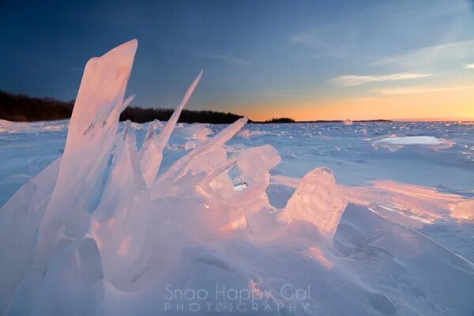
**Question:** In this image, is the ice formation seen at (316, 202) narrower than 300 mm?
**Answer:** Yes

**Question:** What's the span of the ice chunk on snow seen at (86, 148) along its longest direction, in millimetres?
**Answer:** 551

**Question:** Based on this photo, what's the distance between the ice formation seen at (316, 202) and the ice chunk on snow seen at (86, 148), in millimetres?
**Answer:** 642

